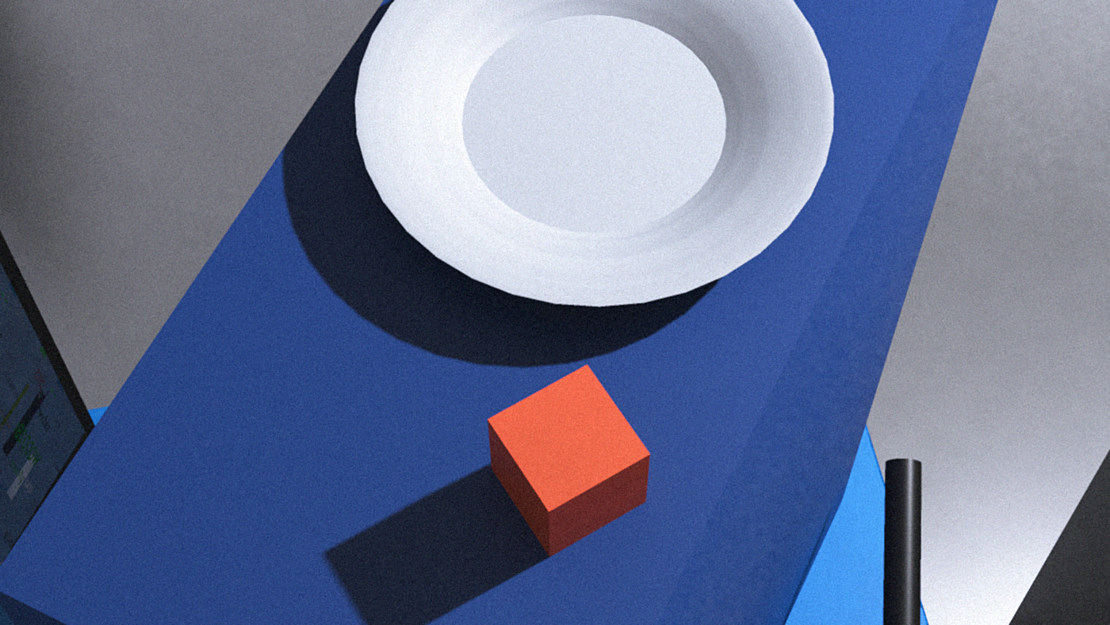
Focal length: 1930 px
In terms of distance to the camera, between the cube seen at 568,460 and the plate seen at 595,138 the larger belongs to the plate.
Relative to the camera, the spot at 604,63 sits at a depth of 66.4 cm.
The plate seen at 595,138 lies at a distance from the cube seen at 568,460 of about 13.6 cm.
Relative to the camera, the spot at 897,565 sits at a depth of 113.5 cm.
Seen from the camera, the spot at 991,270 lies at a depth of 242.6 cm.
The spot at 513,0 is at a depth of 67.1 cm.
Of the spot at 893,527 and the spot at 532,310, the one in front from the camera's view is the spot at 532,310.
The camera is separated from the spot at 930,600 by 221.3 cm.
